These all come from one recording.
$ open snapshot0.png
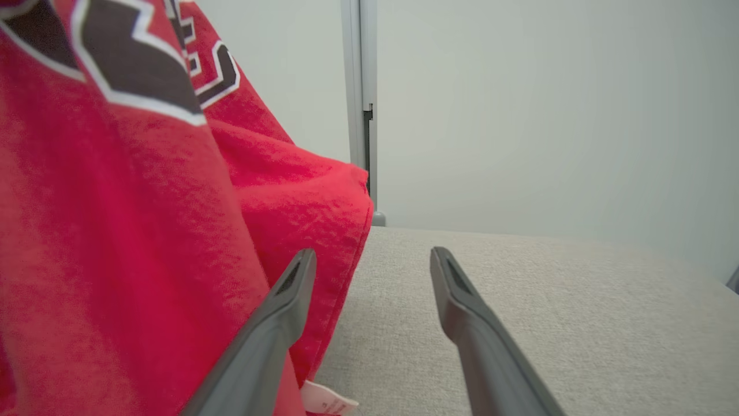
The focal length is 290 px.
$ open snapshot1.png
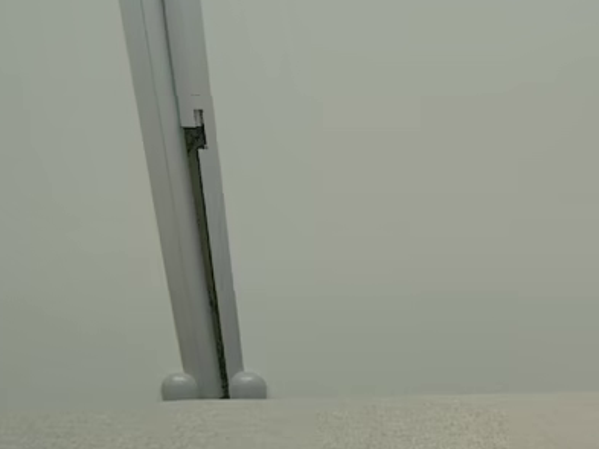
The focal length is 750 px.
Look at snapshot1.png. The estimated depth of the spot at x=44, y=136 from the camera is 31.1 inches.
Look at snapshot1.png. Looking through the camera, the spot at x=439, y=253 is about 30.6 inches away.
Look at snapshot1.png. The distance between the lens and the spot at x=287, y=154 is 30.4 inches.
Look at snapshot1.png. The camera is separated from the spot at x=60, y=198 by 31.6 inches.
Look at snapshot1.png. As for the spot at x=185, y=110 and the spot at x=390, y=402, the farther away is the spot at x=185, y=110.
